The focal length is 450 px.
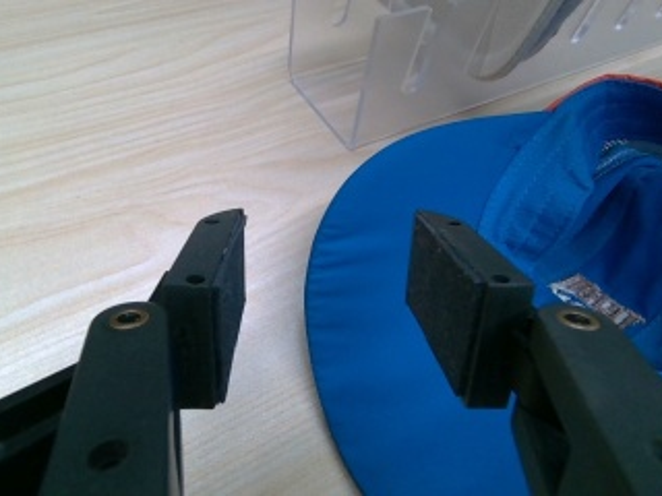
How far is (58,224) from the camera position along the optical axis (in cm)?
18.0

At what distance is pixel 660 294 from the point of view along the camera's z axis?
0.175 m

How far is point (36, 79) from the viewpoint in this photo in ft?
0.752

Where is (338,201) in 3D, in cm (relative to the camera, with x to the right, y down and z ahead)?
(0.2, -1.7, 16.3)

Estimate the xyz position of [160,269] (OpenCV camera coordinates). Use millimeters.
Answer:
(-68, 9, 175)

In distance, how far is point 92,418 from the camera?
5.3 centimetres

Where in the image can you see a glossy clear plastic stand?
[398,71]

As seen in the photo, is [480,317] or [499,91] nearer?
[480,317]

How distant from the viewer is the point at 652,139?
0.702 feet

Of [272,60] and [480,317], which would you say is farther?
[272,60]

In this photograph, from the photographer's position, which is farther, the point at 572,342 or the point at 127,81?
the point at 127,81

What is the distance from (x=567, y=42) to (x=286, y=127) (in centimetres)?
16.3

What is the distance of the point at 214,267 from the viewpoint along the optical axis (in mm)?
82

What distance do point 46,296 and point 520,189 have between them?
7.38 inches

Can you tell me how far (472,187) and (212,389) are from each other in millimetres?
135

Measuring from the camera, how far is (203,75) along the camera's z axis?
0.248 meters

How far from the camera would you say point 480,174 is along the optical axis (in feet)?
0.596

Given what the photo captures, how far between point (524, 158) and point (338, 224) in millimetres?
81
